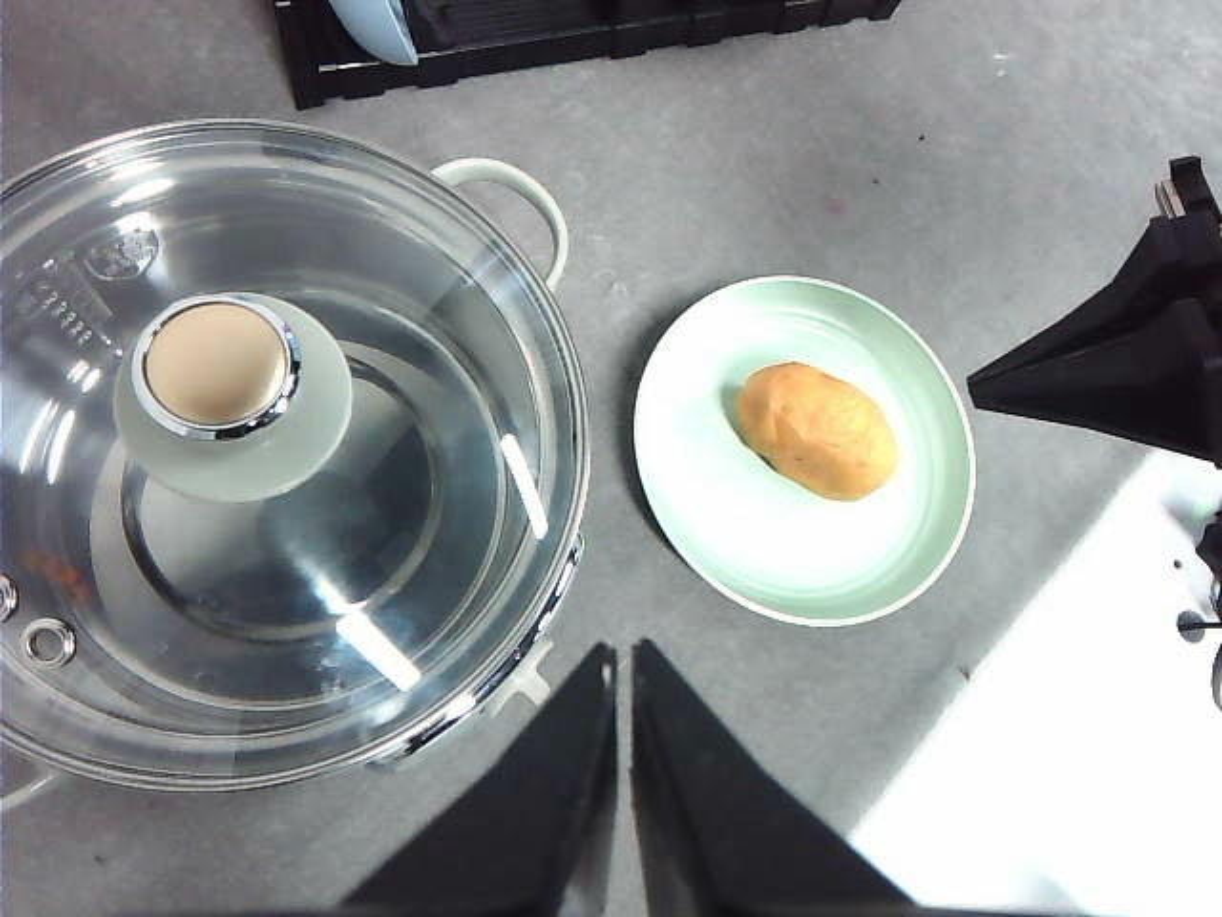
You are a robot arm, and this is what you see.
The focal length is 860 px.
- Suppose a detector swapped the horizontal pixel positions of the lid knob at pixel column 218, row 363 and the orange-brown potato at pixel column 821, row 430, with x growing rightward. Would the x-value it gives the orange-brown potato at pixel column 821, row 430 be too large or too small?
a: too small b: too large
- a
- Suppose someone exchanges the positions of the lid knob at pixel column 218, row 363 and the orange-brown potato at pixel column 821, row 430; where would the lid knob at pixel column 218, row 363 sit relative to the orange-brown potato at pixel column 821, row 430 in the photo, left or right?
a: right b: left
- a
